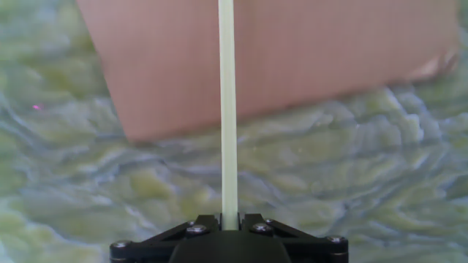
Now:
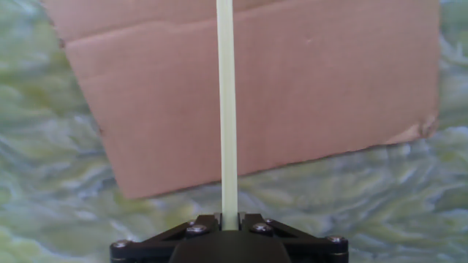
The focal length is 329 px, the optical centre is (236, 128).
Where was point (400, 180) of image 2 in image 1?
[413, 166]
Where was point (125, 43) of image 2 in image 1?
[147, 25]
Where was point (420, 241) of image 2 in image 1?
[432, 229]
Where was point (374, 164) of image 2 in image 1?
[388, 150]
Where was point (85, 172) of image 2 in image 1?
[102, 156]
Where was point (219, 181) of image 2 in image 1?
hidden
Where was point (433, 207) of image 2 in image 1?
[445, 194]
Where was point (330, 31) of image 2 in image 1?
[348, 14]
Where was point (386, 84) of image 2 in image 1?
[402, 68]
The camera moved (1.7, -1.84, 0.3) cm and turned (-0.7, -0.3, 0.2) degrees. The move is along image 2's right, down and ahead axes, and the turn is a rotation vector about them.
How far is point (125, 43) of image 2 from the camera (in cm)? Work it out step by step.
In image 1: (147, 25)
Lens distortion: small
With the camera's turn undone = (147, 25) rotated by (0.7, 0.3, -0.2) degrees = (148, 21)
Shift in x = 148 - 125 = 23 px
Pixels from centre = 148 - 236 = -88 px
Depth = (focal length * move right - pixels from centre * move ahead) / shift = (329 * 1.7 - (-88) * 0.3) / 23 = (559.3 - (-26.4)) / 23 = 585.7 / 23 = 25.5 cm
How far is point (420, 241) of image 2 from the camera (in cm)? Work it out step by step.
In image 1: (432, 229)
Lens distortion: small
With the camera's turn undone = (432, 229) rotated by (0.7, 0.3, -0.2) degrees = (434, 224)
Shift in y = 224 - 241 = -17 px
Pixels from centre = 224 - 128 = 96 px
Depth = (focal length * move down - pixels from centre * move ahead) / shift = (329 * (-1.84) - 96 * 0.3) / (-17) = (-605.36 - 28.8) / (-17) = -634.16 / (-17) = 37.3 cm
